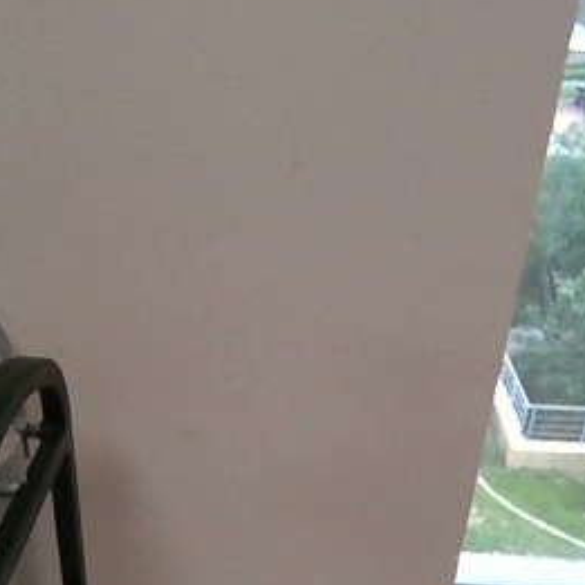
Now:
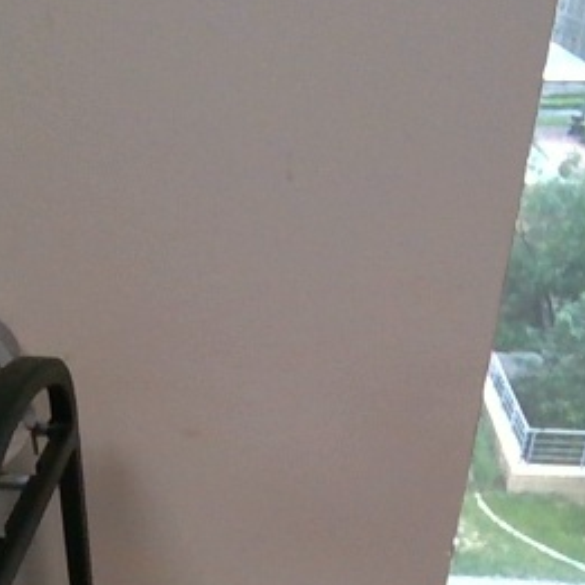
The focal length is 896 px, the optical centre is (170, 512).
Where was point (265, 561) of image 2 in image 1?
[266, 564]
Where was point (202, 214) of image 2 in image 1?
[202, 205]
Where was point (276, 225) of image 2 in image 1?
[280, 217]
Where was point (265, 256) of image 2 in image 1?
[268, 250]
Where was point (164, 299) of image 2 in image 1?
[161, 294]
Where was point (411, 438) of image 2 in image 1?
[419, 439]
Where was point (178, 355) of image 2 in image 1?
[176, 353]
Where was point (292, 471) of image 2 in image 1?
[294, 473]
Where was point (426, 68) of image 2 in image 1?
[441, 51]
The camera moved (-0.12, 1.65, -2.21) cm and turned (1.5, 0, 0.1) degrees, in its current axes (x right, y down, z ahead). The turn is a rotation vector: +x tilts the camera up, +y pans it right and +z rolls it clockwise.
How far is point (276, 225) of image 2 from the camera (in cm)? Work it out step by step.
Match in image 1: (280, 217)
Lens distortion: small
Corrected for the turn = (280, 217) rotated by (-1.5, 0, -0.1) degrees = (279, 243)
Disparity in y = 243 - 225 = 18 px
Pixels from centre = 243 - 512 = -269 px
Depth = (focal length * move down - pixels from centre * move ahead) / disparity = (896 * 1.65 - (-269) * (-2.21)) / 18 = (1478.4 - 594.49) / 18 = 883.91 / 18 = 49.1 cm
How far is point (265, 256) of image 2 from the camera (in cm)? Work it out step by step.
Match in image 1: (268, 250)
Lens distortion: small
Corrected for the turn = (268, 250) rotated by (-1.5, 0, -0.1) degrees = (267, 275)
Disparity in y = 275 - 256 = 19 px
Pixels from centre = 275 - 512 = -237 px
Depth = (focal length * move down - pixels from centre * move ahead) / disparity = (896 * 1.65 - (-237) * (-2.21)) / 19 = (1478.4 - 523.77) / 19 = 954.63 / 19 = 50.2 cm
